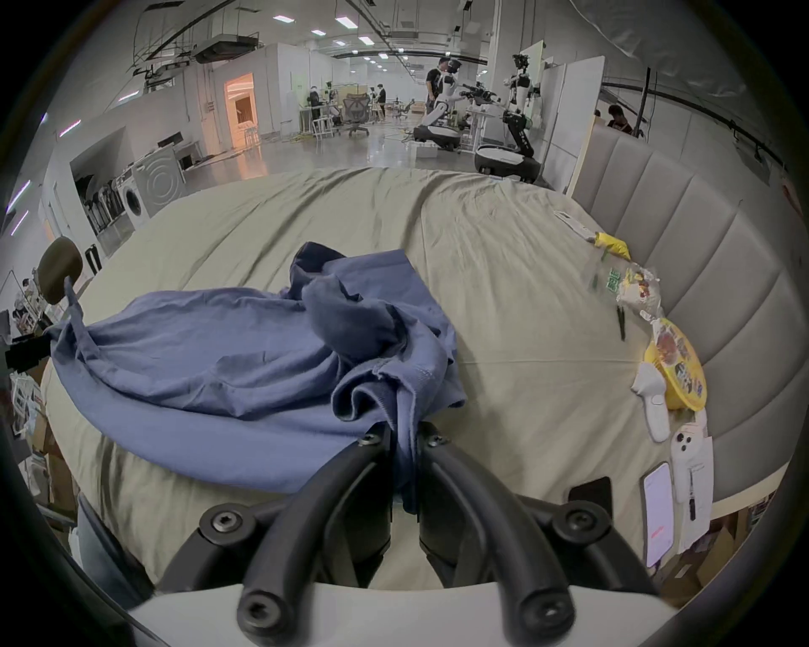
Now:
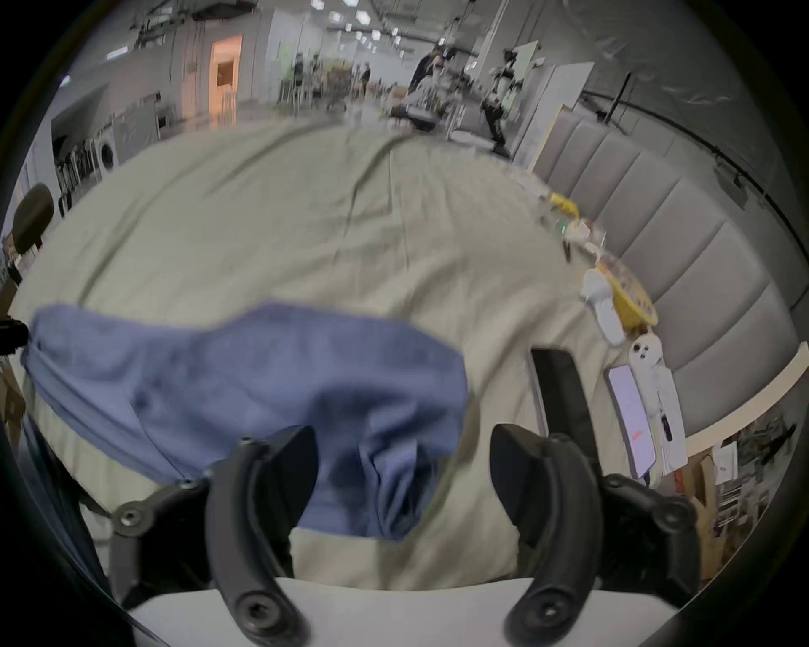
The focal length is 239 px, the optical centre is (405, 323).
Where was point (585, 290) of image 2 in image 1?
[638, 383]
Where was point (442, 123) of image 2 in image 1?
[465, 136]
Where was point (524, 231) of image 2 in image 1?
[577, 310]
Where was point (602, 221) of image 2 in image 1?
[654, 263]
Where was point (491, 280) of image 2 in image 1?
[541, 410]
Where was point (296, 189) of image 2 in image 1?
hidden
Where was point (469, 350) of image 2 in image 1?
hidden
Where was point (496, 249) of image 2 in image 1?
[549, 357]
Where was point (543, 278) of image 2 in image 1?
[596, 382]
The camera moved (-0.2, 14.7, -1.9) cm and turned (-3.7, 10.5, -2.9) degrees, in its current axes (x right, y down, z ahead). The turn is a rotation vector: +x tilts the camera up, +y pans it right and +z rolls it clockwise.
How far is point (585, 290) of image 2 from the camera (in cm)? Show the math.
Same point in image 1: (638, 383)
Lens distortion: too large to triangulate
Depth by eye ~ 33.2 cm
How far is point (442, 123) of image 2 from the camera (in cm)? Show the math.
Same point in image 1: (465, 136)
Lens distortion: too large to triangulate
Depth by eye ~ 305.6 cm
